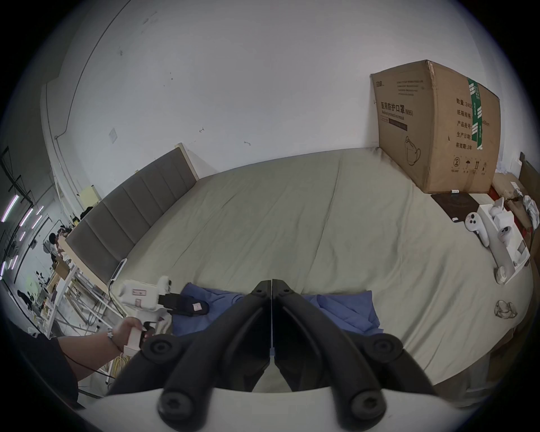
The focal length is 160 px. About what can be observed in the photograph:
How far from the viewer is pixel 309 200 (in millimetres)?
587

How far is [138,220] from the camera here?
799mm

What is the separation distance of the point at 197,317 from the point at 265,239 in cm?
30.0

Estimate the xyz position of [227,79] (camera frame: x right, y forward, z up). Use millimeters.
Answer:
(-287, 799, 928)

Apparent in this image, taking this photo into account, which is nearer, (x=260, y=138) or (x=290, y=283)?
(x=290, y=283)

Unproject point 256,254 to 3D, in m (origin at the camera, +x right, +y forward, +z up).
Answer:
(-0.038, 0.452, -0.111)

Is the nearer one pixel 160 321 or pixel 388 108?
pixel 160 321

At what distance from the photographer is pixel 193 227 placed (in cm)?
68.1

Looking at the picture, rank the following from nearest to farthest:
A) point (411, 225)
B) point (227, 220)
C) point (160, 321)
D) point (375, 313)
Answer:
point (375, 313)
point (160, 321)
point (411, 225)
point (227, 220)

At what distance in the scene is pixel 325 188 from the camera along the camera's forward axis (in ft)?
2.034

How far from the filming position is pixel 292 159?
101.4 cm

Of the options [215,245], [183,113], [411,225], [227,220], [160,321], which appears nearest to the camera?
[160,321]

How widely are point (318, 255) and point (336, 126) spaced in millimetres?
902

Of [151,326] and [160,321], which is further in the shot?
[160,321]

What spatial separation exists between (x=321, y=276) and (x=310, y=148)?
92.8 cm

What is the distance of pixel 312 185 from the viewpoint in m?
0.671

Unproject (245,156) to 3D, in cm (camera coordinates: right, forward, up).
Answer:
(-18.9, 116.9, 46.1)

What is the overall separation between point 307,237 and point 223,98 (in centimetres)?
108.8

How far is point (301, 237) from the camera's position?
456 millimetres

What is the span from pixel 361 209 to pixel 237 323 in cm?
51.7

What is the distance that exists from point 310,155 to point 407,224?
754 mm

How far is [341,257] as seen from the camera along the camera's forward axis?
36.2 cm

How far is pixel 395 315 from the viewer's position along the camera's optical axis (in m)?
0.211
